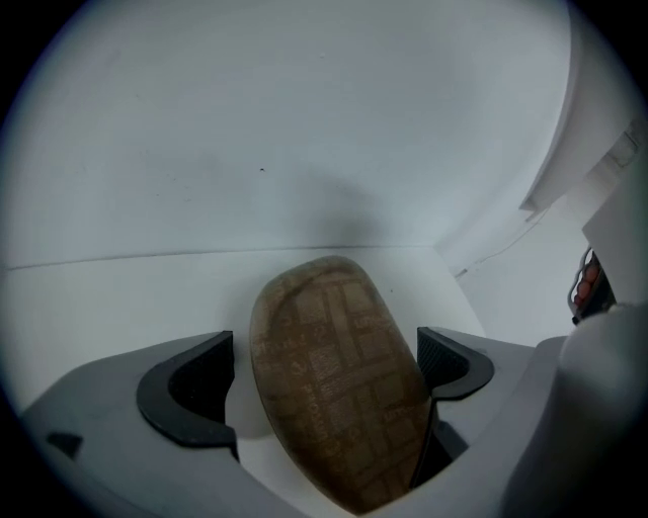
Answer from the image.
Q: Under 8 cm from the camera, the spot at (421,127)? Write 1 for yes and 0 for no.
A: 0
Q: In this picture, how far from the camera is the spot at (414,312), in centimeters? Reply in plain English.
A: The distance between the lens and the spot at (414,312) is 23.5 cm.
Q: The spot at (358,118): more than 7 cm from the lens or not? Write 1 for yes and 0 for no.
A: 1
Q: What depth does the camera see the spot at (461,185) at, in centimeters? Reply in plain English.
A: The spot at (461,185) has a depth from the camera of 19.7 cm.
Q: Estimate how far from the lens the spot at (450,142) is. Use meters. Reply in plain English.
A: From where the picture was taken, the spot at (450,142) is about 0.127 m away.
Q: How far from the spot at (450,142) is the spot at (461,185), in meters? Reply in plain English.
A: The segment joining the spot at (461,185) and the spot at (450,142) has a length of 0.109 m.
